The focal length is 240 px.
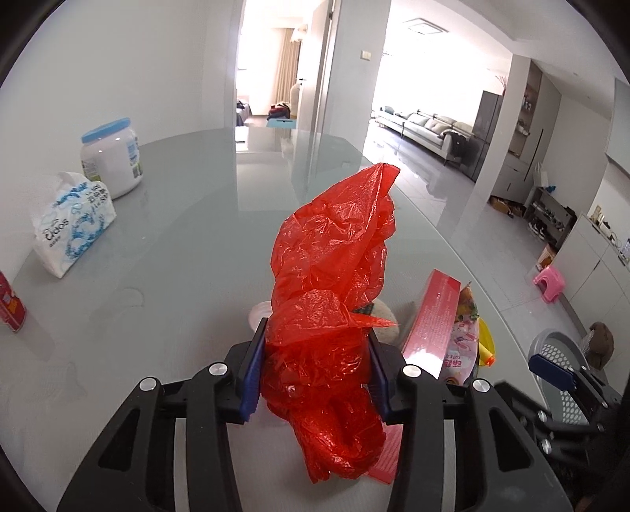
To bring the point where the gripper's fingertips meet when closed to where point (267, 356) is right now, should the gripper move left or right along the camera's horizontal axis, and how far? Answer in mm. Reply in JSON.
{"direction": "left", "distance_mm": 20}

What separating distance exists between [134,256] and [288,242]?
0.931 feet

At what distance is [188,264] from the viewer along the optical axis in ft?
0.927

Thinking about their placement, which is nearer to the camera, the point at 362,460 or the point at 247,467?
the point at 362,460

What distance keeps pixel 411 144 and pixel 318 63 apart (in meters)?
3.635

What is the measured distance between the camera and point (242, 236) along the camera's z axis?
1.101ft

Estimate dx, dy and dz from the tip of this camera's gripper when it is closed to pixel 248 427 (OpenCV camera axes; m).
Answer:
(-0.054, 0.099, 0.029)

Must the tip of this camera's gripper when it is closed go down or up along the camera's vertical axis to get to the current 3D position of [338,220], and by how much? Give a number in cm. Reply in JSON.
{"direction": "up", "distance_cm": 5.8}

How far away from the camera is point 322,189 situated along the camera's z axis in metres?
0.477

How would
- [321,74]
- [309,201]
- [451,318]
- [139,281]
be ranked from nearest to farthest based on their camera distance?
[451,318]
[139,281]
[309,201]
[321,74]

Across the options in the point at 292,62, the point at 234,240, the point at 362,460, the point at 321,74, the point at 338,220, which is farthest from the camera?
the point at 292,62

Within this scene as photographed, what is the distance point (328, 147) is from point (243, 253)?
0.585 metres

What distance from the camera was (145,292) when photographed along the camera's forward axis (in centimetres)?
23.8

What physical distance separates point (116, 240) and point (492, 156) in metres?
3.951

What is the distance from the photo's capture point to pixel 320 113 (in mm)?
1932

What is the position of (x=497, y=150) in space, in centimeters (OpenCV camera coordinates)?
(257.6, -161.1, 242.1)

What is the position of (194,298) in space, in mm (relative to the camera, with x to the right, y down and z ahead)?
(-136, 39, 246)

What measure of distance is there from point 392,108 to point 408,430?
712.3 cm

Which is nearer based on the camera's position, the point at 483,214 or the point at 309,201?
the point at 309,201

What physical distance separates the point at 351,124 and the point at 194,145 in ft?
5.658

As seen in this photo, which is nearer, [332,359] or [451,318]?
[332,359]

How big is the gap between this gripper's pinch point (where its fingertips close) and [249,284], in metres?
0.162

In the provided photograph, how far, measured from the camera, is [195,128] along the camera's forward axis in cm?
155.2

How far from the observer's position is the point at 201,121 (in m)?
1.615

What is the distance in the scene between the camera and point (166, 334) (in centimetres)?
20.7

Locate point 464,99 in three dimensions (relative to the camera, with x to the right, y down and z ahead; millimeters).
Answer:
(2968, -3283, 3266)

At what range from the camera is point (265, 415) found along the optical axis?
169 mm
